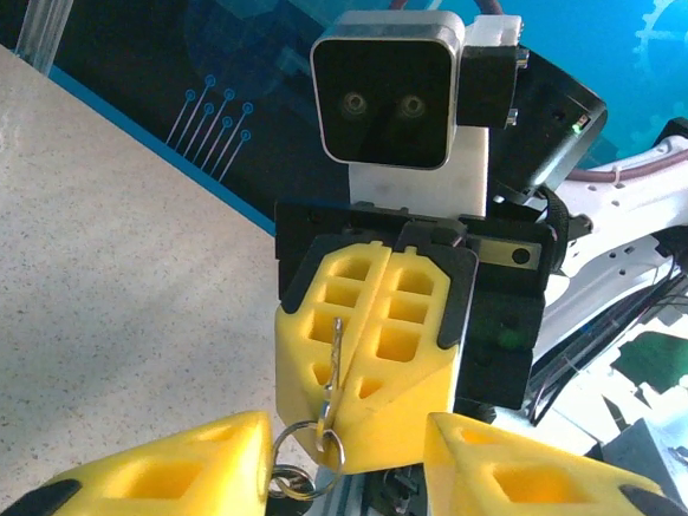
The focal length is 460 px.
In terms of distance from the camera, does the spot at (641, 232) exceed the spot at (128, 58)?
No
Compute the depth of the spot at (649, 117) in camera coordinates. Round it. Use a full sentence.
The estimated depth of the spot at (649, 117) from the camera is 63 cm.
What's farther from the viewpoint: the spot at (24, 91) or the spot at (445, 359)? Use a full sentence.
Between the spot at (24, 91) and the spot at (445, 359), the greater distance from the camera belongs to the spot at (24, 91).
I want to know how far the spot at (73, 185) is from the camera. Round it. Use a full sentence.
Along the camera's viewing axis, the spot at (73, 185) is 54 cm out.
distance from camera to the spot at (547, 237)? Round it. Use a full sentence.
The range from the camera to the spot at (547, 237) is 16 cm.
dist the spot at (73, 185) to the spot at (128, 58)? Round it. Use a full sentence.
As the crow flies, the spot at (73, 185) to the spot at (128, 58) is 33 cm.
